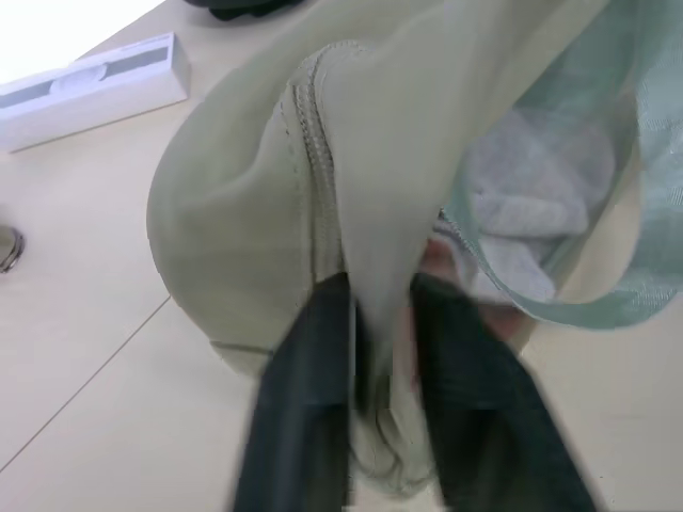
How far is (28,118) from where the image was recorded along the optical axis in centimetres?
39.2

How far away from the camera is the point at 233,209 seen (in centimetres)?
10.2

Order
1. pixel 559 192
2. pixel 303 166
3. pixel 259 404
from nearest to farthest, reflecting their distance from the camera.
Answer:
pixel 259 404 < pixel 303 166 < pixel 559 192

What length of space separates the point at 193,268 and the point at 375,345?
60 mm

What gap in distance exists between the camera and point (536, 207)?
196 mm

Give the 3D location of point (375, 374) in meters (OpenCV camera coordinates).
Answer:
(0.007, 0.025, 0.088)

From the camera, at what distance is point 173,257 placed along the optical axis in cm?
11.6

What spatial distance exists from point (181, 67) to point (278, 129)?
0.384 m

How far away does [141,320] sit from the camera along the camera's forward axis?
26.6 centimetres

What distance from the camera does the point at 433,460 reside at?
71 millimetres

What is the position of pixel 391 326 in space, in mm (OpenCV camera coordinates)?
(9, 13, 82)

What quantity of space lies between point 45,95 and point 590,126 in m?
0.455

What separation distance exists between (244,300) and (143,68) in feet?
1.193

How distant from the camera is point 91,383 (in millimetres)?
247

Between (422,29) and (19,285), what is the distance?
34.6cm

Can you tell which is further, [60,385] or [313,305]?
[60,385]

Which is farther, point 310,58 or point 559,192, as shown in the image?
point 559,192

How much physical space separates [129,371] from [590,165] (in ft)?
0.901

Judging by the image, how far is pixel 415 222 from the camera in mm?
75

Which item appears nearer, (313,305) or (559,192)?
(313,305)

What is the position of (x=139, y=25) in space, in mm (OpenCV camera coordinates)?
(-257, -295, 529)

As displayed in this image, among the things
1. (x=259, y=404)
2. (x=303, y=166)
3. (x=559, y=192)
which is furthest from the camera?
(x=559, y=192)

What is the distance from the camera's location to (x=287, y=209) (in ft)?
0.320
